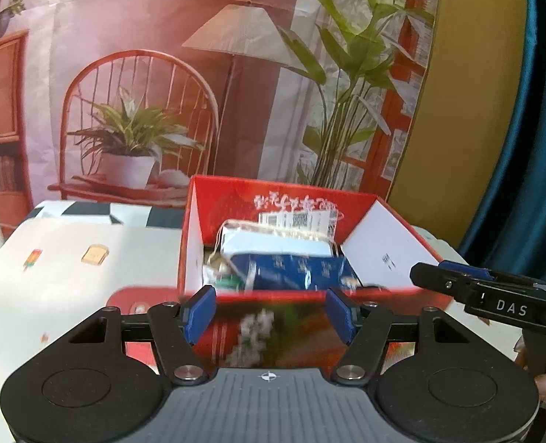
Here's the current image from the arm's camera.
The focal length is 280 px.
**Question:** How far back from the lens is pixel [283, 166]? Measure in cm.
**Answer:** 65.1 cm

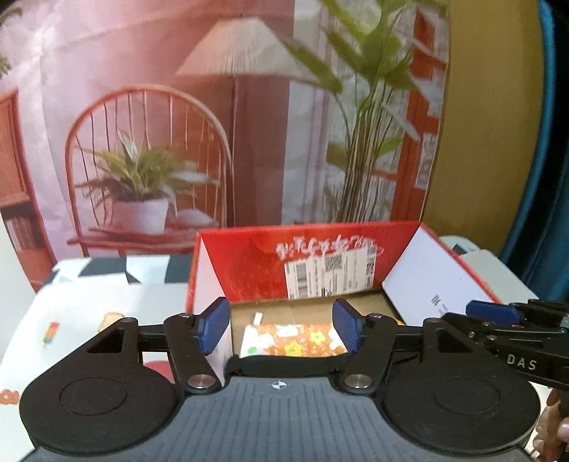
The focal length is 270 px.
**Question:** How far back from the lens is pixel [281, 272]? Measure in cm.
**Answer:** 32.8 cm

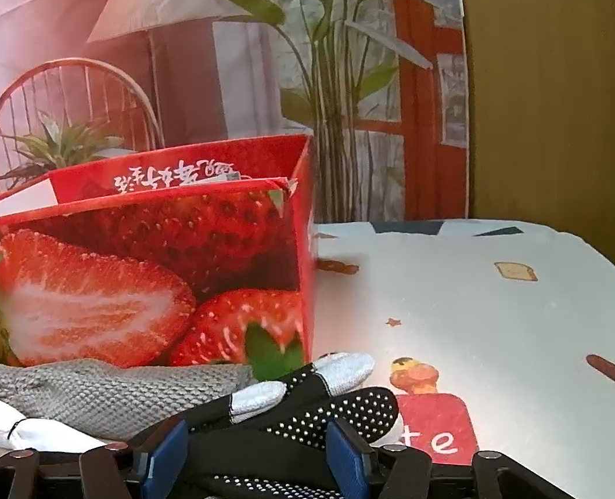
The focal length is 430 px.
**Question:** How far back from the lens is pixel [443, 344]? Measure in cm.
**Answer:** 30.1 cm

